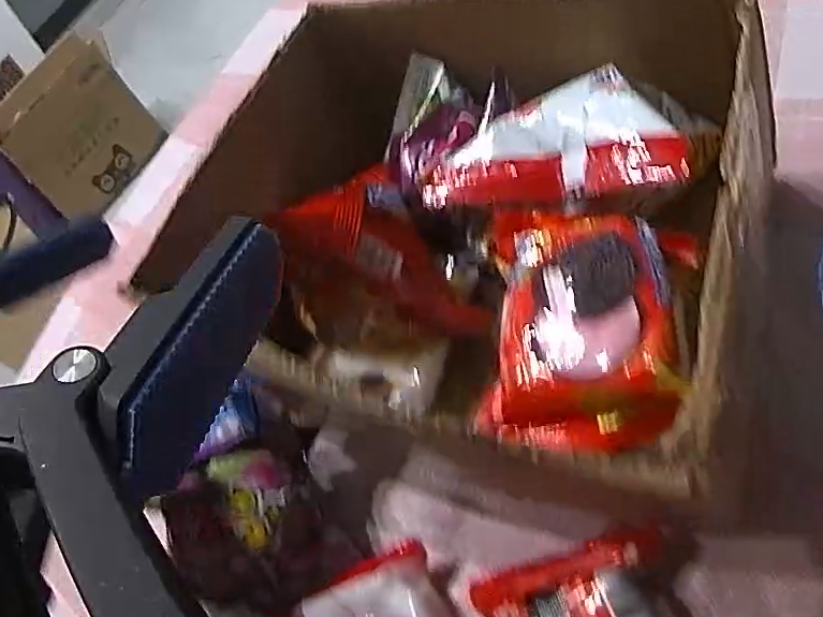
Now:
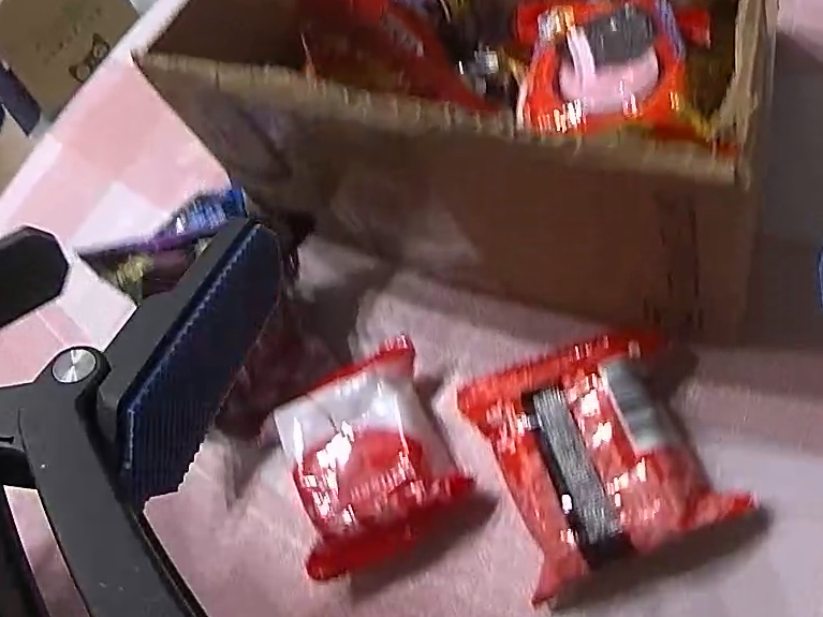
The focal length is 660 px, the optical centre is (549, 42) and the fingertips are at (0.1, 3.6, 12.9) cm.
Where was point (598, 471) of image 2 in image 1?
out of view
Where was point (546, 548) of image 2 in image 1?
out of view
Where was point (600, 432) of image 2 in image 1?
out of view
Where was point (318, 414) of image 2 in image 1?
[341, 611]
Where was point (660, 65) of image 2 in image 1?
[641, 317]
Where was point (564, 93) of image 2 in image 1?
[542, 347]
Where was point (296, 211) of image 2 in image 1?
[303, 427]
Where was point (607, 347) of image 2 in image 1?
[604, 554]
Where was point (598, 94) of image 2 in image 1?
[576, 354]
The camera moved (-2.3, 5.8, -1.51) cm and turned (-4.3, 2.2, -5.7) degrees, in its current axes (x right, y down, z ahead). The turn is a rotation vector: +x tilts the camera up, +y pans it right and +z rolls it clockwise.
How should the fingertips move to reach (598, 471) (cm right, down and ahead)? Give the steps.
Same point in image 1: out of view, so can't triangulate
Depth by eye ~ 16.1 cm
Right of the camera ~ 1.4 cm
Down from the camera ~ 12.4 cm
Offset = (right, down, depth) - fingertips = (1.4, 12.4, 16.1) - (0.1, 3.6, 12.9) = (1.3, 8.8, 3.2) cm
Would the fingertips close on that exact spot? no
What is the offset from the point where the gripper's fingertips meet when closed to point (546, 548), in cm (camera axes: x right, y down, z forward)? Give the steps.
Same point in image 1: out of view, so can't triangulate
Depth by eye ~ 14.9 cm
Right of the camera ~ -0.1 cm
Down from the camera ~ 14.6 cm
Offset = (right, down, depth) - fingertips = (-0.1, 14.6, 14.9) - (0.1, 3.6, 12.9) = (-0.2, 11.0, 2.0) cm
Would the fingertips close on that exact spot? no
